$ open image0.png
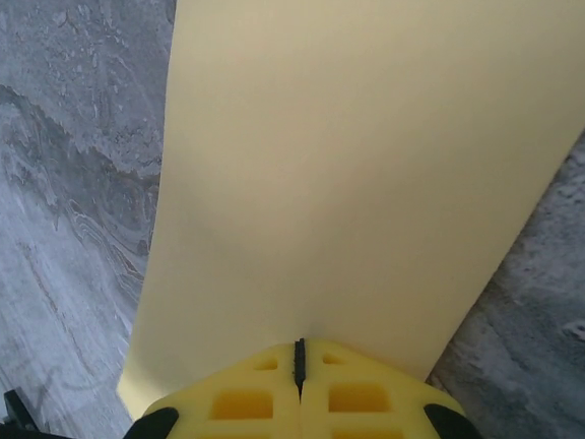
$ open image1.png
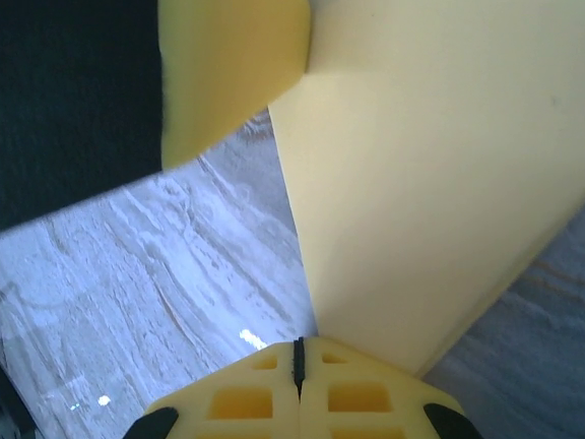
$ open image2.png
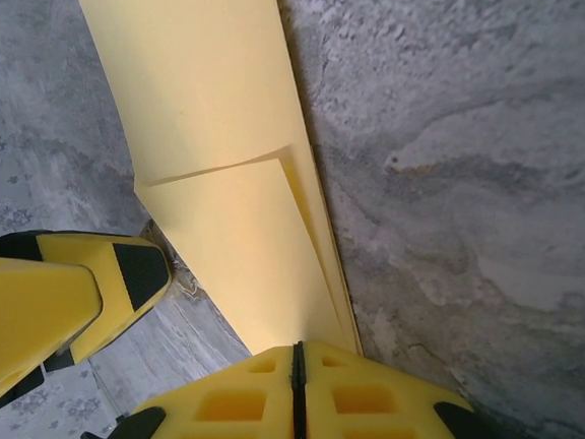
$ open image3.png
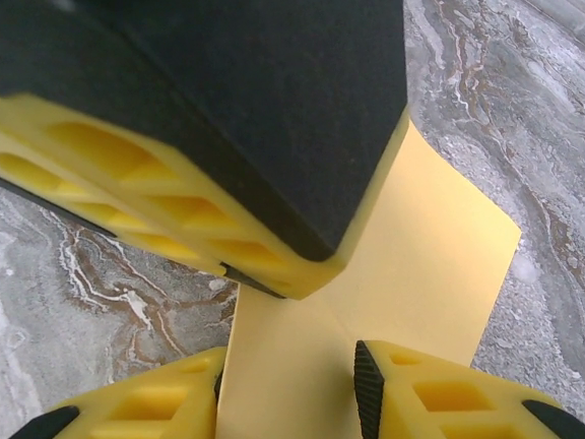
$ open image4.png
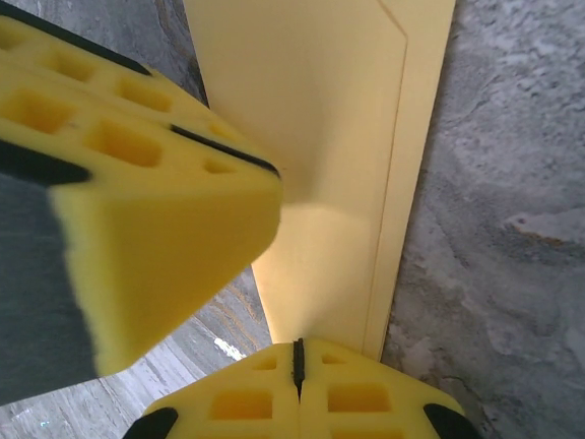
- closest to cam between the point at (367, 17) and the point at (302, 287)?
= point at (367, 17)
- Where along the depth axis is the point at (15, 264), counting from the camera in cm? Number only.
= 4.8
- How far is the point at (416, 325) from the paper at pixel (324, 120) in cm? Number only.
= 4.4
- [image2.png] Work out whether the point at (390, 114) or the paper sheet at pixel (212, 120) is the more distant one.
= paper sheet at pixel (212, 120)
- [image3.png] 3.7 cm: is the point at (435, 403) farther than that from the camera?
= Yes
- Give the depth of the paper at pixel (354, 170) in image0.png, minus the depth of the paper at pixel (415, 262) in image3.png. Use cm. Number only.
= -5.3
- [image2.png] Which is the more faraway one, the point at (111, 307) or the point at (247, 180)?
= point at (111, 307)
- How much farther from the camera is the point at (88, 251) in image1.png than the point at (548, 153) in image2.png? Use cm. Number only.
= 12.6
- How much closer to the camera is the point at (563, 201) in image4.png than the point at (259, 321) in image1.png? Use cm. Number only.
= 4.7
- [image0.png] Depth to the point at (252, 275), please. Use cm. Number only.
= 10.8
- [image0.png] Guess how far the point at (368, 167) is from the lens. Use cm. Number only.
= 7.7
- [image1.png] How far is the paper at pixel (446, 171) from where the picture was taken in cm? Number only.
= 6.7
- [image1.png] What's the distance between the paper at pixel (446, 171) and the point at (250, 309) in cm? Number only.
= 6.4
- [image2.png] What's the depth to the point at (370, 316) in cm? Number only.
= 7.7
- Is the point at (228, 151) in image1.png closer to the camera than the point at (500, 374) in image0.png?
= No
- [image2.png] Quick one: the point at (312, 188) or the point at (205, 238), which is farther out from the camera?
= point at (205, 238)
